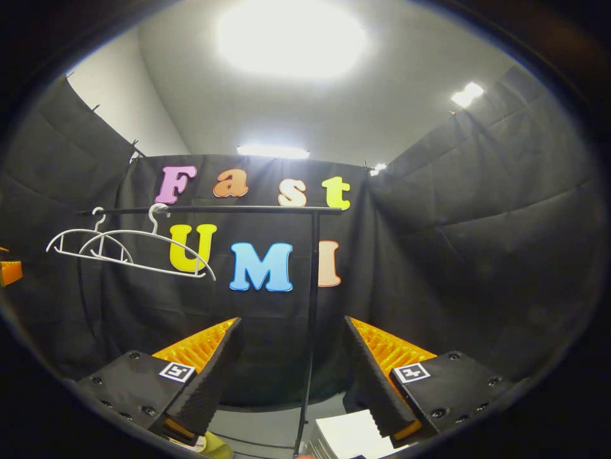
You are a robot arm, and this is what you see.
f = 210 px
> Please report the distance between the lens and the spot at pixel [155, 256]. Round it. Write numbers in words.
Ninety-four centimetres
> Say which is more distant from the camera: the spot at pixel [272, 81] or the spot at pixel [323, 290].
The spot at pixel [272, 81]
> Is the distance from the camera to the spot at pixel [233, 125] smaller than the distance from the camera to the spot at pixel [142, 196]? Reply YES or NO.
NO
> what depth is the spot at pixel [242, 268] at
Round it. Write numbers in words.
One hundred four centimetres
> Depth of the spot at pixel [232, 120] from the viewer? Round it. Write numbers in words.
Two hundred twenty-five centimetres
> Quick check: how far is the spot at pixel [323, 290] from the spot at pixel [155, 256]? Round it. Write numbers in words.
One hundred one centimetres
